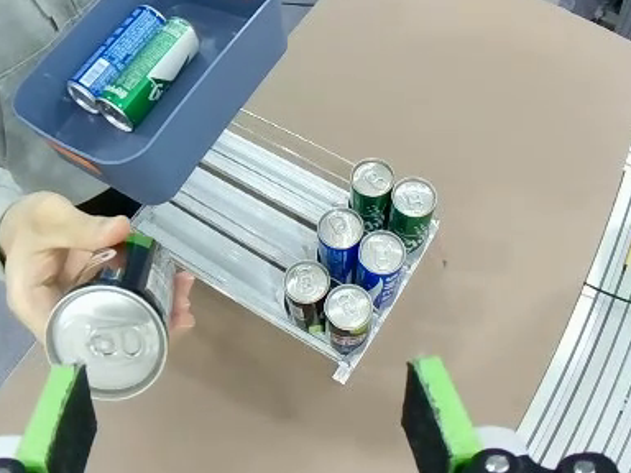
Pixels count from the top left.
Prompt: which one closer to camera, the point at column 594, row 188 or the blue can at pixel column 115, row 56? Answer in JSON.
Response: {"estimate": "blue can at pixel column 115, row 56"}

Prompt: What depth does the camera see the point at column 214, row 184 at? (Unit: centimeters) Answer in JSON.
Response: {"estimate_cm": 84.4}

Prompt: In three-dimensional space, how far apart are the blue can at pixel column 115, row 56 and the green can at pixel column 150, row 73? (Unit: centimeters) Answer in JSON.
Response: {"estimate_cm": 5.3}

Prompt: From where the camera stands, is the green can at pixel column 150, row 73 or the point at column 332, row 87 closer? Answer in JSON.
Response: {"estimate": "green can at pixel column 150, row 73"}

